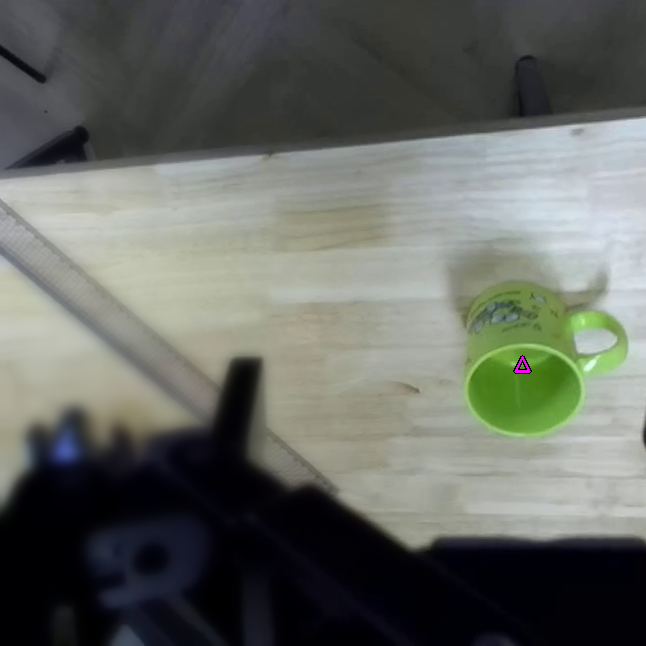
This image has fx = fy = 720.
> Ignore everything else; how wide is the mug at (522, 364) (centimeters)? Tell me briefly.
Somewhere near 11.5 centimeters.
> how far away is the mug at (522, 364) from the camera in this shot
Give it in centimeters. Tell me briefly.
About 60.7 centimeters from the camera.
